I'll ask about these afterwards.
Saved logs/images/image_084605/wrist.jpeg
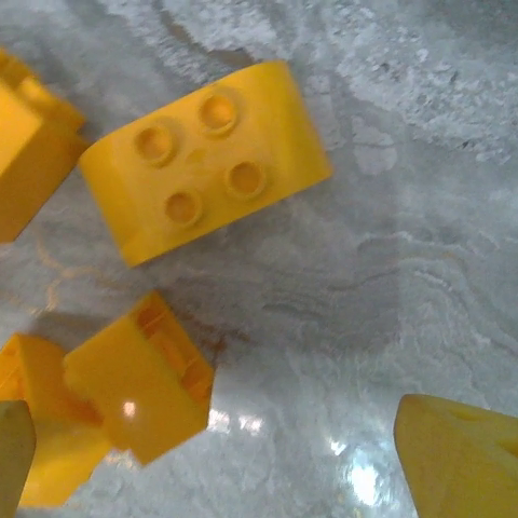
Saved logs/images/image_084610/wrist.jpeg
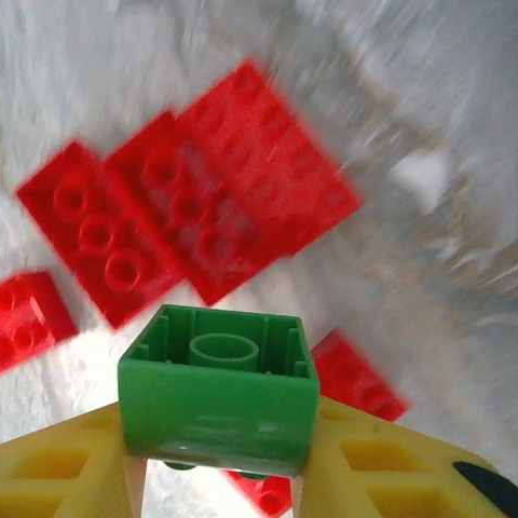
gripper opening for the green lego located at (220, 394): 3.3 cm
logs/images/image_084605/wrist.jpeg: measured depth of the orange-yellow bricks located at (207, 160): 9.8 cm
